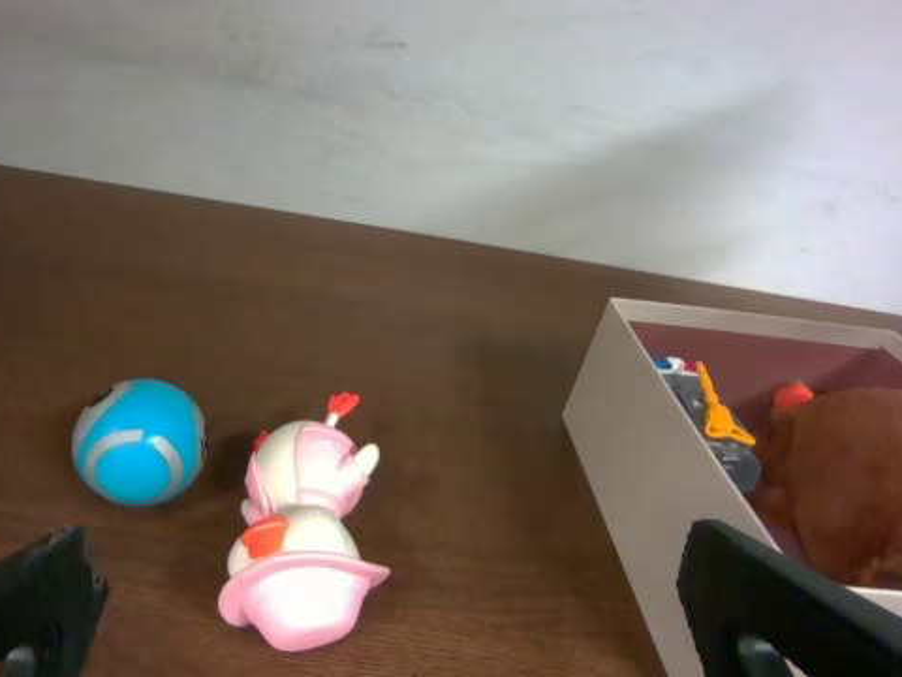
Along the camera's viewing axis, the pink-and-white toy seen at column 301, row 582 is 9 in out.
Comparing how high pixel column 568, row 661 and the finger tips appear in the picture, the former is lower.
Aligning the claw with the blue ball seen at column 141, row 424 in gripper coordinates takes 4 in to the left and 3 in down.
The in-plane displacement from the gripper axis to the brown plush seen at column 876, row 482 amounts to 9 in to the right and 5 in down.
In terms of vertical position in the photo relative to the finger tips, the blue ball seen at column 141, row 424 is further up.
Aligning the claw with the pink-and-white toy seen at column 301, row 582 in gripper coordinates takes 1 in to the left and 4 in down.
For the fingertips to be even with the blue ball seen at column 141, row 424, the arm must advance 6 in.
